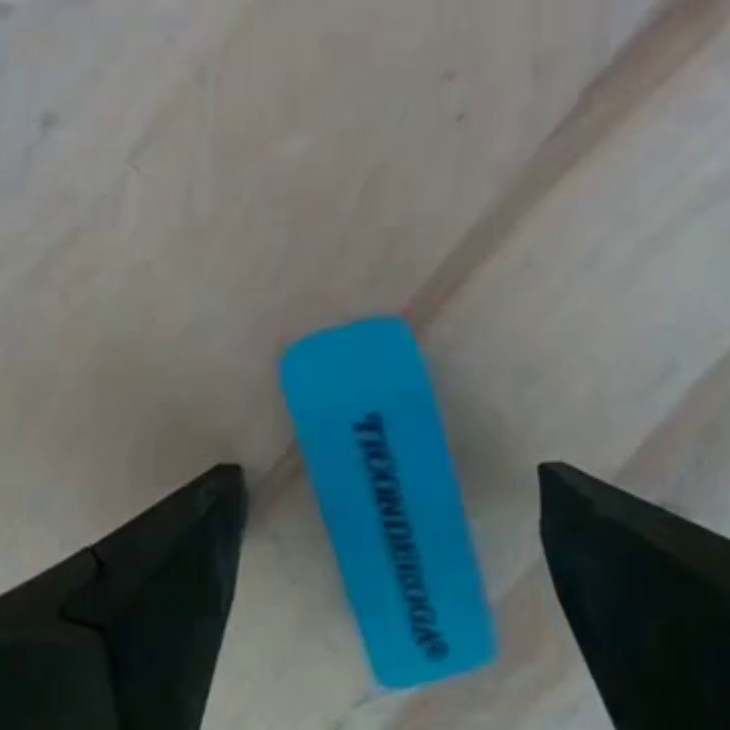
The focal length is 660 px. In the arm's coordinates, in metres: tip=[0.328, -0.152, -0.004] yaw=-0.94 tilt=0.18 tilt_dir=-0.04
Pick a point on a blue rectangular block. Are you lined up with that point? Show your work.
Blue rectangular block: pixel (392, 505)
Where the gripper would land: (384, 485)
Offset right in the picture ≈ 0.001 m
Offset up in the picture ≈ -0.003 m
Picture right, in the arm's axes = (cos(yaw), sin(yaw)) = (cos(-0.94), sin(-0.94)) = (0.590, -0.808)
Picture up, in the arm's axes = (-sin(yaw), cos(yaw)) = (0.808, 0.590)
Move = offset right × picture right + offset up × picture up = 0.001 × (0.590, -0.808) + (-0.003) × (0.808, 0.590) = (-0.002, -0.003) m
Goal = tip + move = (0.328, -0.152) + (-0.002, -0.003) = (0.326, -0.155) m
Distance to move = √((-0.002)² + (-0.003)²) = 0.004 m
Lined up (within 0.02 m)? 0.004 < 0.02, so yes
